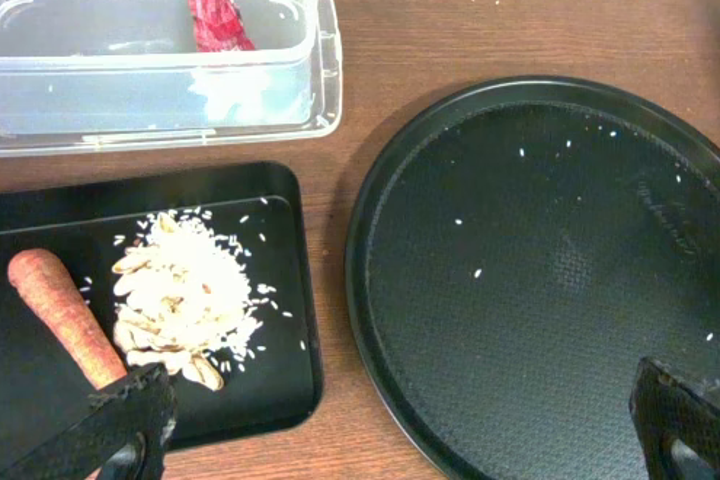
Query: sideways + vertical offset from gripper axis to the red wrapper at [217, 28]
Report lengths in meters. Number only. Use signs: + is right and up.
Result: [-0.170, 0.041]
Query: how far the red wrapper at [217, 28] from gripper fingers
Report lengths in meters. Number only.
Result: 0.419
